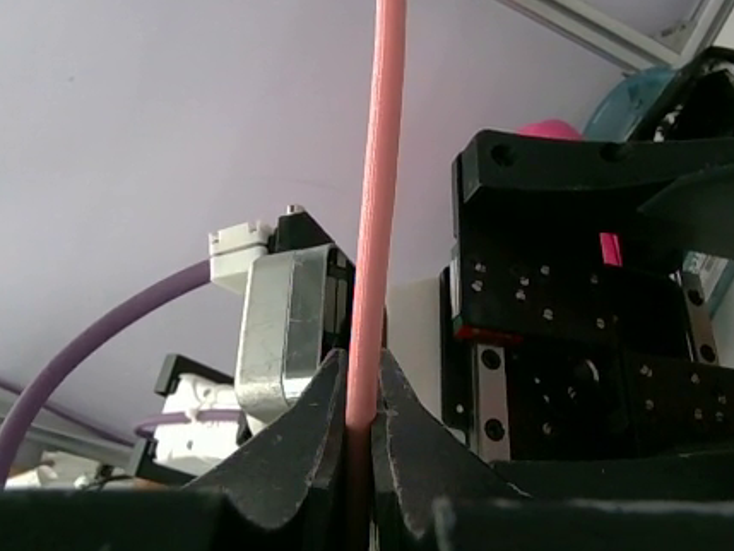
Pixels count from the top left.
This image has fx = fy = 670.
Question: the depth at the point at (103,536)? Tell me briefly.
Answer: The camera is separated from the point at (103,536) by 3.3cm.

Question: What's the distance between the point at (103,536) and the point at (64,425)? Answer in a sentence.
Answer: In the real scene, the point at (103,536) and the point at (64,425) are separated by 94.8cm, point to point.

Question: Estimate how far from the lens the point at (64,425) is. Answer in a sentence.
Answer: The photo places the point at (64,425) at a depth of 88.1cm.

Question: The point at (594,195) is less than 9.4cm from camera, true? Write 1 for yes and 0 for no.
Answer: 0

